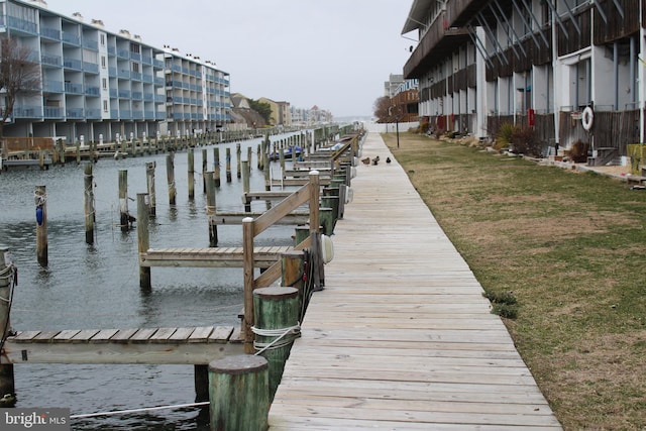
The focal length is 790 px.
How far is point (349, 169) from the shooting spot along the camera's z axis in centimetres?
2294

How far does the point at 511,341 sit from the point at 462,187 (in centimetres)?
1700

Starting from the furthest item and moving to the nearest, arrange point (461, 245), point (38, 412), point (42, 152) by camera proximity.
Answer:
point (42, 152) > point (461, 245) > point (38, 412)

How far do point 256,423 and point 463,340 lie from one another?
9.15ft

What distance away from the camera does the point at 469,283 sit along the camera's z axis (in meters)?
10.1

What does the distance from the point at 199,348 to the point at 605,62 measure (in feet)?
72.2

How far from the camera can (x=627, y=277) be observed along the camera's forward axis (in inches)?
408

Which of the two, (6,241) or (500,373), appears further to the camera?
(6,241)

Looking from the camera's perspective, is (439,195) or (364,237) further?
(439,195)

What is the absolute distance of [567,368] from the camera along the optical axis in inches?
280

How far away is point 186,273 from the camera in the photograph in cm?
1831

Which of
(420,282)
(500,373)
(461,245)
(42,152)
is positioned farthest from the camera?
(42,152)

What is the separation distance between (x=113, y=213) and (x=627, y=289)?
930 inches

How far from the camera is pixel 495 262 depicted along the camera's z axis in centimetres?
1200

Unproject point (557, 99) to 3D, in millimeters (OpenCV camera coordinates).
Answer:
(9527, -4712, 32188)

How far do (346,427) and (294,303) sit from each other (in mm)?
2079

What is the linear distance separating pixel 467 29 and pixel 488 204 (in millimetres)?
34321

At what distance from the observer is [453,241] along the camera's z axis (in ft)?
45.8

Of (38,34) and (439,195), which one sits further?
(38,34)

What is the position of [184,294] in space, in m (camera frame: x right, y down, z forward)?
(-2.87, 1.63, 16.42)

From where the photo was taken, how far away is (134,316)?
14766 millimetres

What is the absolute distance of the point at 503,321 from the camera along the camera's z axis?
848 cm

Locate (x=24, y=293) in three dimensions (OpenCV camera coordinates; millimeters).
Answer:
(-6348, 1654, 16875)
